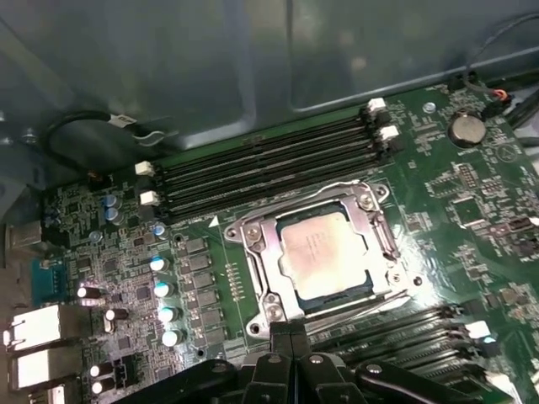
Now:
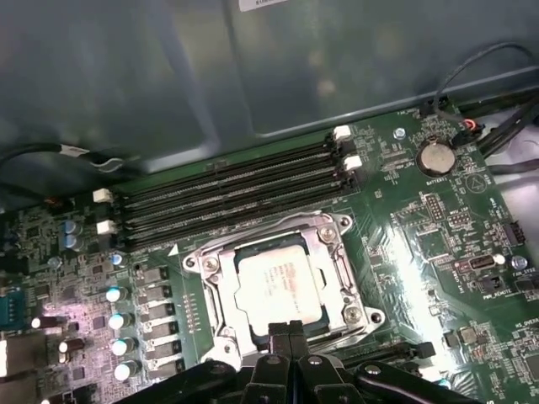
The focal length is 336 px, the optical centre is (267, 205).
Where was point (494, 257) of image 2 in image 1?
[531, 218]
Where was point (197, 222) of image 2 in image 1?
[236, 194]
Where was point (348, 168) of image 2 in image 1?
[384, 138]
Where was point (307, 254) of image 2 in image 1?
[348, 221]
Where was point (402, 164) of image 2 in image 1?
[433, 136]
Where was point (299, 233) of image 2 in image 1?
[338, 202]
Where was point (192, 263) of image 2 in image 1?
[233, 234]
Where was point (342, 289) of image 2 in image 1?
[384, 254]
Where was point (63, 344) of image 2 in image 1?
[110, 312]
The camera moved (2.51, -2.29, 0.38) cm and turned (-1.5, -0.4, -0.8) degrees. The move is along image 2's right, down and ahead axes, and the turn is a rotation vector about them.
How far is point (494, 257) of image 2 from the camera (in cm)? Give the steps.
Match in image 1: (531, 218)
Lens distortion: small
With the camera's turn undone = (531, 218) rotated by (1.5, 0.4, 0.8) degrees = (534, 213)
Shift in y = 213 − 257 = -44 px
Pixels from centre = 213 − 205 = 8 px
Depth = (focal length × move down − pixels from centre × move ahead) / shift = (336 × (-2.29) − 8 × 0.38) / (-44) = (-769.44 − 3.04) / (-44) = -772.48 / (-44) = 17.6 cm
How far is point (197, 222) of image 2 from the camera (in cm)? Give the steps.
Match in image 1: (236, 194)
Lens distortion: small
With the camera's turn undone = (236, 194) rotated by (1.5, 0.4, 0.8) degrees = (239, 185)
Shift in x = 239 − 197 = 42 px
Pixels from centre = 239 − 267 = -28 px
Depth = (focal length × move right − pixels from centre × move ahead) / shift = (336 × 2.51 − (-28) × 0.38) / 42 = (843.36 − (-10.64)) / 42 = 854 / 42 = 20.3 cm
